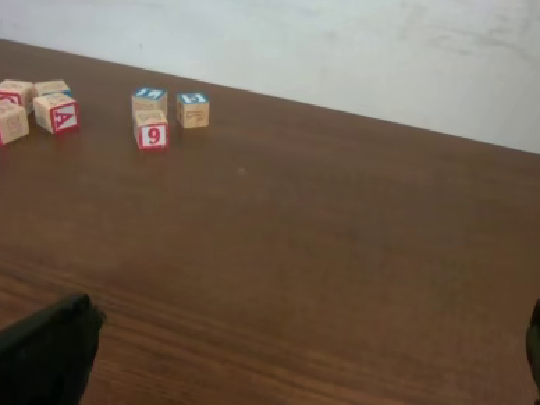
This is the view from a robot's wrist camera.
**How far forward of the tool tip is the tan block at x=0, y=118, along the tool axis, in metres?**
0.324 metres

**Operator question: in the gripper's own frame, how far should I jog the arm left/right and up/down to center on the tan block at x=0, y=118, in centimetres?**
29.5 centimetres left, 7.5 centimetres down

